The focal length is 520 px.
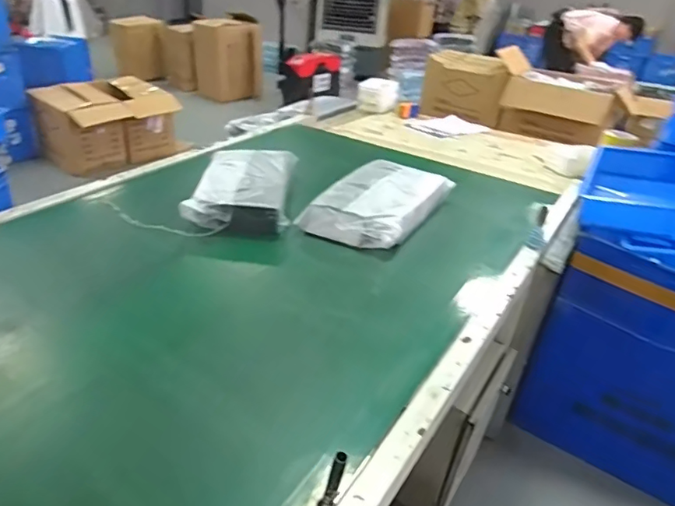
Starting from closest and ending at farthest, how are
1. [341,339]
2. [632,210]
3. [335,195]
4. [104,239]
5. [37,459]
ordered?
[37,459]
[341,339]
[104,239]
[335,195]
[632,210]

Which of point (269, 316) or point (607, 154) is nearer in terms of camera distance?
point (269, 316)

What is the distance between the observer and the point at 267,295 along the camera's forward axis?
1.045 metres

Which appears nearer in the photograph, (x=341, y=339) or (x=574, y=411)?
(x=341, y=339)

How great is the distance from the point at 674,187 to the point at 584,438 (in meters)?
0.756

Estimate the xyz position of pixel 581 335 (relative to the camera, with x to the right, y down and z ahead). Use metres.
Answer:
(0.675, 0.230, 1.481)

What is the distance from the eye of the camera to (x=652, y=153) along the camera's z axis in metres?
1.657

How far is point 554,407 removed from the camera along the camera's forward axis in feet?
5.145

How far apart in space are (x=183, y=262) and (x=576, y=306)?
42.09 inches

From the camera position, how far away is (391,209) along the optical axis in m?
1.246

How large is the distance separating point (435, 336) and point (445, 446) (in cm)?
33.3

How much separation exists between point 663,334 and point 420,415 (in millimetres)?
900

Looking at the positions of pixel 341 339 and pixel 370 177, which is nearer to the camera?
pixel 341 339

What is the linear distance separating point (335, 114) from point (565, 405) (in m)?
1.497

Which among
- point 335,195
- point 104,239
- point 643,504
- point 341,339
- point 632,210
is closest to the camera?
point 341,339

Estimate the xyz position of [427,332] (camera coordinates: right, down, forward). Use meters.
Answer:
(0.165, 0.148, 0.973)

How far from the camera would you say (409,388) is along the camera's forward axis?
2.813 feet

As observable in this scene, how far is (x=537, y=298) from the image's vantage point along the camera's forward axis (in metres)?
1.332

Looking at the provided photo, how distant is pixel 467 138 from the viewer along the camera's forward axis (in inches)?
86.78

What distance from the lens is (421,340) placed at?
95.6 cm

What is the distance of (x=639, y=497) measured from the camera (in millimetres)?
1564

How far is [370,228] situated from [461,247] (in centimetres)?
51.0

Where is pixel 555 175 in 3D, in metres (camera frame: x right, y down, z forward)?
(0.762, -0.272, 1.867)
